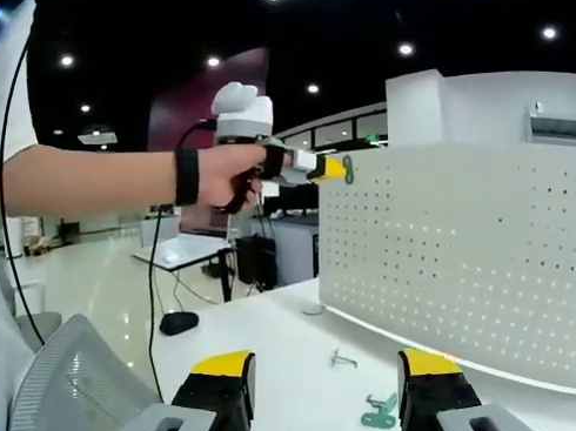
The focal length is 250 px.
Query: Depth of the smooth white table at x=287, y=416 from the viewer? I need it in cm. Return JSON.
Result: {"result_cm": 25.0}
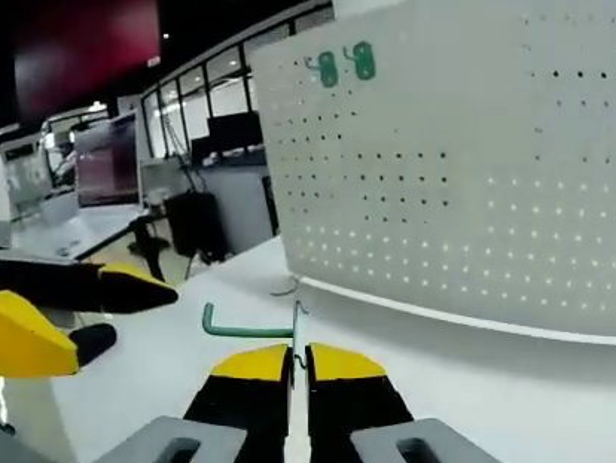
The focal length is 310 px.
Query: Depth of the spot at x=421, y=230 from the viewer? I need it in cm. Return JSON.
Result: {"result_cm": 34.8}
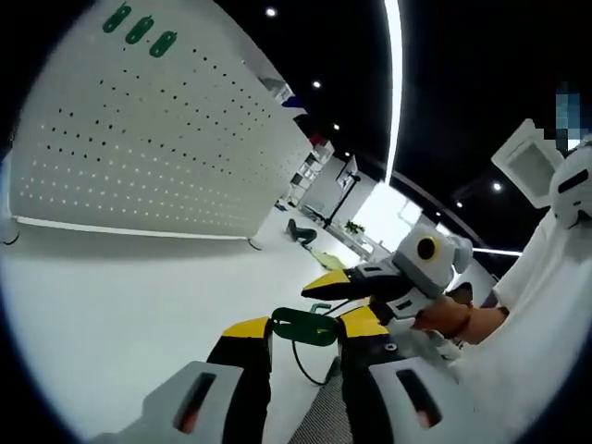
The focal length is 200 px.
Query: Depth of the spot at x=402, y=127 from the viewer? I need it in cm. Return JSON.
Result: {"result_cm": 293.3}
